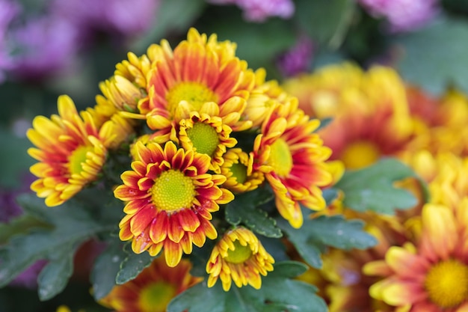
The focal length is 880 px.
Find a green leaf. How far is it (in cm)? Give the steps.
Position in the image: (327, 236)
Opposite edges: (288, 238), (373, 236)
Span in pixels = sqrt((373 - 288)^2 + (238 - 236)^2) = 85 px
Real span ≈ 3.3 cm
Distance = focal length * real span / span in pixels = 880 * 3.3 / 85 = 34.2 cm
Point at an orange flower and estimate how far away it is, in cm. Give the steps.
Position in the image: (191, 79)
Opposite edges: (116, 73), (253, 78)
Span in pixels = sqrt((253 - 116)^2 + (78 - 73)^2) = 137 px
Real span ≈ 5.1 cm
Distance = focal length * real span / span in pixels = 880 * 5.1 / 137 = 32.8 cm
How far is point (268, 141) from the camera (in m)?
0.314
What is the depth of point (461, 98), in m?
0.492
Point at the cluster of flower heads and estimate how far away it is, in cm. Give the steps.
Position in the image: (186, 152)
Opposite edges: (29, 129), (330, 176)
Span in pixels = sqrt((330 - 29)^2 + (176 - 129)^2) = 305 px
Real span ≈ 10.9 cm
Distance = focal length * real span / span in pixels = 880 * 10.9 / 305 = 31.4 cm
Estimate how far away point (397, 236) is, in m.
0.371
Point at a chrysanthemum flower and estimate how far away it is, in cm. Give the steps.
Position in the image: (292, 160)
Opposite edges: (282, 103), (301, 224)
Span in pixels = sqrt((301 - 282)^2 + (224 - 103)^2) = 122 px
Real span ≈ 4.5 cm
Distance = focal length * real span / span in pixels = 880 * 4.5 / 122 = 32.5 cm
